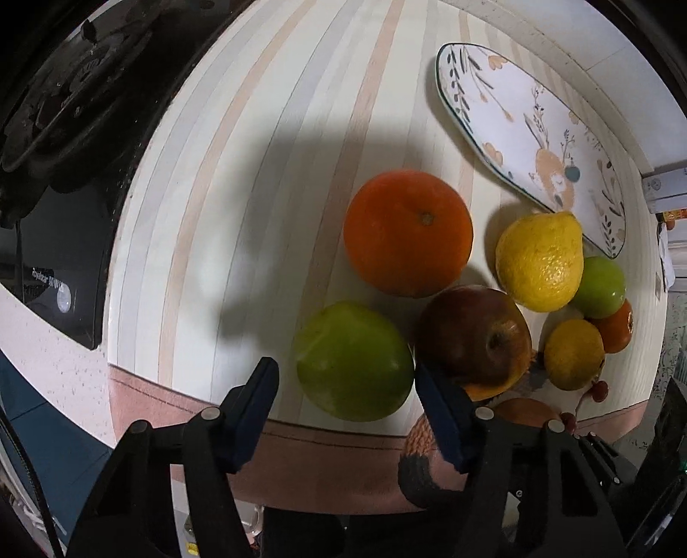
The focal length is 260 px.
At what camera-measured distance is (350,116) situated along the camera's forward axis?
144mm

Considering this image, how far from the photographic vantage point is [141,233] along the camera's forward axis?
0.415ft

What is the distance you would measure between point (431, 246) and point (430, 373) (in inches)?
2.02

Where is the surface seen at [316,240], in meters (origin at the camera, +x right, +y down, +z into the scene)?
(-0.016, -0.028, 0.143)

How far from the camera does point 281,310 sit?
0.14 m

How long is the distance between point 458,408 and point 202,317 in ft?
0.44

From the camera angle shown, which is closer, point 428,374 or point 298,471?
point 428,374

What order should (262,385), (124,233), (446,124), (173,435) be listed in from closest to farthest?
1. (173,435)
2. (262,385)
3. (124,233)
4. (446,124)

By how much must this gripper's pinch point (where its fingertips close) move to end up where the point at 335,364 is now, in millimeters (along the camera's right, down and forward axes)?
(-4, -6, -30)

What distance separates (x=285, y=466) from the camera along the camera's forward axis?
5.67 inches

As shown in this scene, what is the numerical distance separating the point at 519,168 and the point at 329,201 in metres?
0.15

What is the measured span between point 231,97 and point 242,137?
0.04 m

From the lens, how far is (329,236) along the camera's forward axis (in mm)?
144

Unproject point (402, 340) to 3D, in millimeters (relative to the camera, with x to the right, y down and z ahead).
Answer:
(25, 22, 113)

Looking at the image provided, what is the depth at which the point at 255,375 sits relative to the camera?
0.10 m

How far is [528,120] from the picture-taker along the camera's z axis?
161 millimetres

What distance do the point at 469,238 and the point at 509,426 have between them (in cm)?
8.2

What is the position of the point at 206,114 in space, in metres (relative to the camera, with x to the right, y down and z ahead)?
(-0.094, -0.119, 0.129)

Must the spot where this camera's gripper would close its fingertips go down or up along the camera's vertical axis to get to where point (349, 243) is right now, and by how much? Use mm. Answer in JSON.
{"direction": "up", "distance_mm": 56}

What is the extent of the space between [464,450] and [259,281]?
12.5 centimetres

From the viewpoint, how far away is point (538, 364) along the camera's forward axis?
6.76 inches

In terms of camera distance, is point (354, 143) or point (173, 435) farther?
point (354, 143)

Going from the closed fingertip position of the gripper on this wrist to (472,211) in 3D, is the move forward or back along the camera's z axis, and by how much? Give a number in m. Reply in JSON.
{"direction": "forward", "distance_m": 0.027}

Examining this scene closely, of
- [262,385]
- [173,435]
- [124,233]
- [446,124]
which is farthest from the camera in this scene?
[446,124]

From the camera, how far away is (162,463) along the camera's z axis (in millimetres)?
55

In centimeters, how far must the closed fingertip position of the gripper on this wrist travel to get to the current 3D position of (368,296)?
3.9

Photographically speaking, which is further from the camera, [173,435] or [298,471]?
[298,471]
